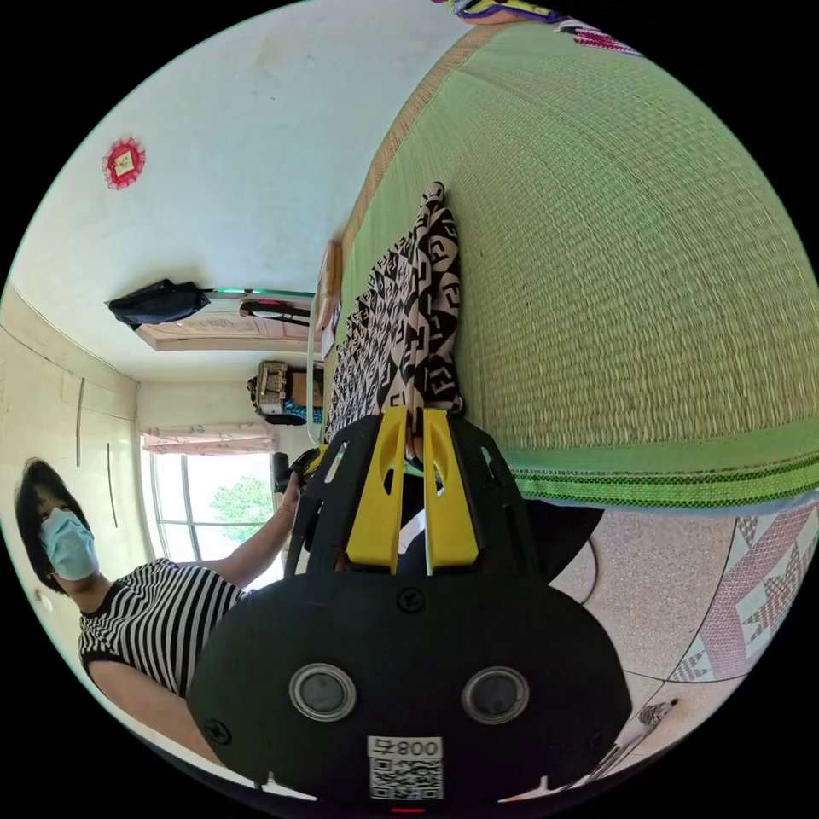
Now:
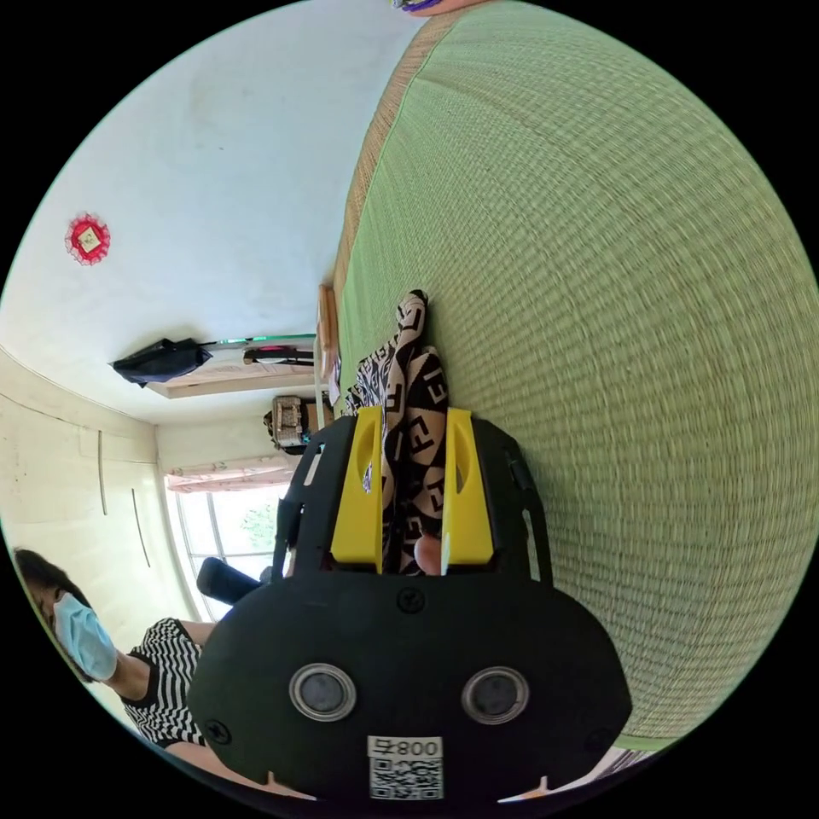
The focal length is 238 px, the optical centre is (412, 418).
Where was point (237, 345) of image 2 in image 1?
[236, 295]
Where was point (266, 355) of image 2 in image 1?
[262, 308]
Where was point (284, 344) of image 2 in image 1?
[282, 299]
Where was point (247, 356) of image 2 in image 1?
[244, 307]
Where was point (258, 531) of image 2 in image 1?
[229, 501]
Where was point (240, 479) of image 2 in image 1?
[216, 443]
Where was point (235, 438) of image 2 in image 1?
[216, 401]
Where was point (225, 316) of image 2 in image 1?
[231, 262]
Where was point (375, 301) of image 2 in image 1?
[393, 226]
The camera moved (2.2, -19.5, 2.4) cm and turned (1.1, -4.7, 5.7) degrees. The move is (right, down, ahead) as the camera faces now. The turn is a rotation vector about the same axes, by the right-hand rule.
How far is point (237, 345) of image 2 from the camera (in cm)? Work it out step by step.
Match in image 1: (236, 295)
Lens distortion: too large to triangulate
Depth by eye ≈ 130.5 cm
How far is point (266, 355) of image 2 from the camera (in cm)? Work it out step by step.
Match in image 1: (262, 308)
Lens distortion: too large to triangulate
Depth by eye ≈ 141.4 cm
